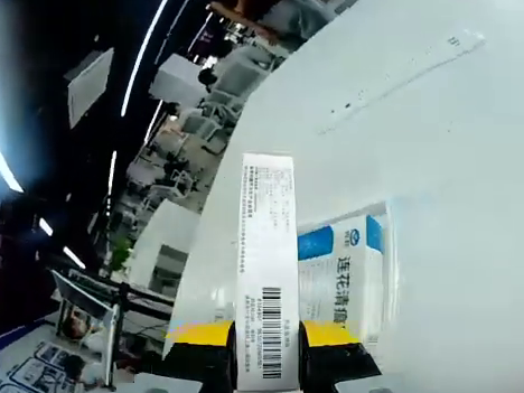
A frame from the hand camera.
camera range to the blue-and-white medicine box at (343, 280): 17.0 cm
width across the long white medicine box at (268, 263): 2.8 cm
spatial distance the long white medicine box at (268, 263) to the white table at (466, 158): 18.8 cm
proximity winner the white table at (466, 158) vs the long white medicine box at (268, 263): the long white medicine box
